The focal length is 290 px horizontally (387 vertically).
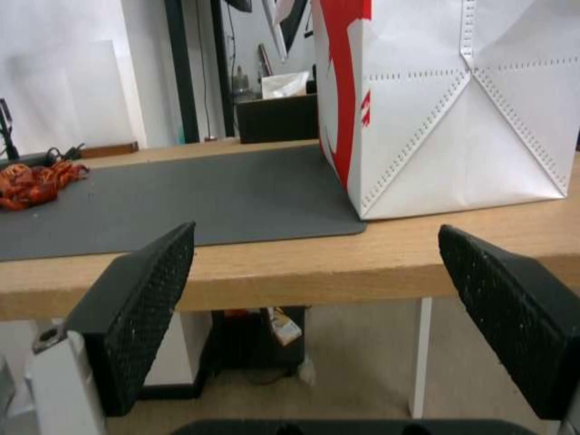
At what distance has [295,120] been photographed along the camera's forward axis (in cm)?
71.1

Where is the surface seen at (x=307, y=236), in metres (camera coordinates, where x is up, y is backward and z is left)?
(-0.010, -0.268, -0.015)

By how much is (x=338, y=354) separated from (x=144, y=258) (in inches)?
51.59

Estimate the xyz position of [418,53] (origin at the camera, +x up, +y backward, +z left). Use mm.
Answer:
(105, -241, -105)

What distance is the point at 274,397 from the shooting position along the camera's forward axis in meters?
1.149

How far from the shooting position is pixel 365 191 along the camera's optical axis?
267 millimetres

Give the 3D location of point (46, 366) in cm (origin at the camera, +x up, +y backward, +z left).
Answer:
(-2.3, -6.1, 5.1)

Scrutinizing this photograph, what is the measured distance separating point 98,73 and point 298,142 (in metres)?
0.579

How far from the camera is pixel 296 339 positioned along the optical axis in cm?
127.8

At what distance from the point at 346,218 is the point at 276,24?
1163 millimetres

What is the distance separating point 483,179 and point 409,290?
127 millimetres

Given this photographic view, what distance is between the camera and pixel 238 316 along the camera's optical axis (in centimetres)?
142.8

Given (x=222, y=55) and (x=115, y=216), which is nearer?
(x=115, y=216)

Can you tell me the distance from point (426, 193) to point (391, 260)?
3.22 inches

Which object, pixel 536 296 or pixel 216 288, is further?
pixel 216 288

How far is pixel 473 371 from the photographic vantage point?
1170 mm

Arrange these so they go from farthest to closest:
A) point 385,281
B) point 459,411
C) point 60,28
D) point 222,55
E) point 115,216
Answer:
point 222,55 > point 459,411 > point 60,28 > point 115,216 > point 385,281

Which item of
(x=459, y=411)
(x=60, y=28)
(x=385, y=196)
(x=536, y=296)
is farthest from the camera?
(x=459, y=411)

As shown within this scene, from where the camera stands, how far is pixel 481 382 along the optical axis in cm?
112.9

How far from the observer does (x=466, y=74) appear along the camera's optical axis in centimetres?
24.9

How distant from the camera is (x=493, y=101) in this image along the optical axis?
25.6cm

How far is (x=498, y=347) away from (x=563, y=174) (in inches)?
10.76

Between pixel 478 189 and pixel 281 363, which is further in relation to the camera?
pixel 281 363
